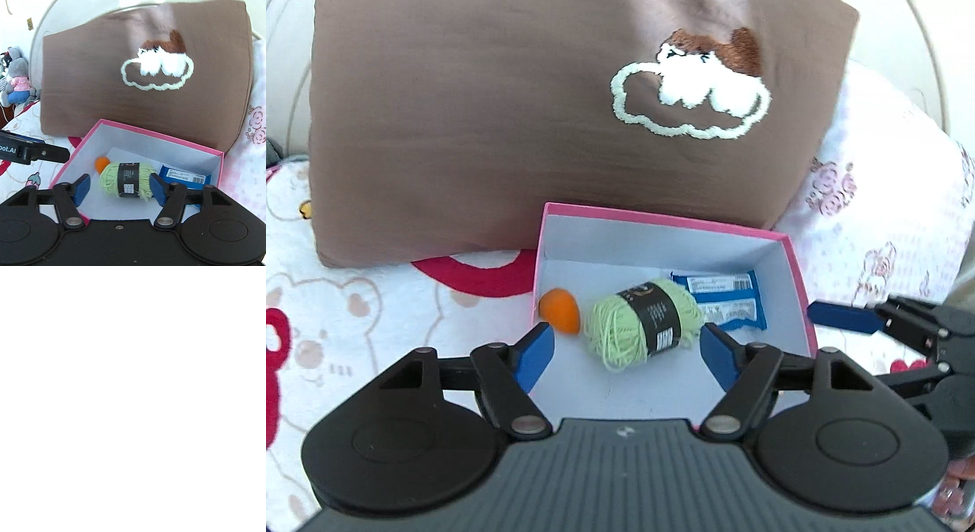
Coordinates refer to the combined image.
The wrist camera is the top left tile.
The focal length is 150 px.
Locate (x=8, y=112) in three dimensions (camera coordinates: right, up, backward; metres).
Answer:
(-0.936, 0.174, -0.889)

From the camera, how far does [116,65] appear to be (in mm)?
315

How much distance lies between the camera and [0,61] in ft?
2.912

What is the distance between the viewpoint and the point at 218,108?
0.252 m

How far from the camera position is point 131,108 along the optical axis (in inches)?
13.02

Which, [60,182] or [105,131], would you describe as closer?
[60,182]

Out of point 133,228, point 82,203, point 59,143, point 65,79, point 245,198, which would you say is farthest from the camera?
point 59,143

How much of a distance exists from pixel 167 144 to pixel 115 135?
13.6 cm

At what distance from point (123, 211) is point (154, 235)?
29.7cm

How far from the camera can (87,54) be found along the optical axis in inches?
13.66

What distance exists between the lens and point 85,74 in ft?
1.173

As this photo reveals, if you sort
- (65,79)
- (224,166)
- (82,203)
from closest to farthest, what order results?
(224,166) < (82,203) < (65,79)

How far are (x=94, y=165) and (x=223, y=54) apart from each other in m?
0.374

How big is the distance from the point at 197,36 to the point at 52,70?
41.5 cm

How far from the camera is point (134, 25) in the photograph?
0.283 metres

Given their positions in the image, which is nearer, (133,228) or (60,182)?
(133,228)

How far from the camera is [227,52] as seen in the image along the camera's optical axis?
0.652 feet

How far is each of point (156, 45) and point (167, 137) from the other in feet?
0.591

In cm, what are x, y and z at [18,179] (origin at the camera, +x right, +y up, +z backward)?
(-37.6, -15.0, -38.9)

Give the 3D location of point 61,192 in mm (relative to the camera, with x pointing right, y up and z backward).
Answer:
(-42, -34, -78)

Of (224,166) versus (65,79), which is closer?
(224,166)

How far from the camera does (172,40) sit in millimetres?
239
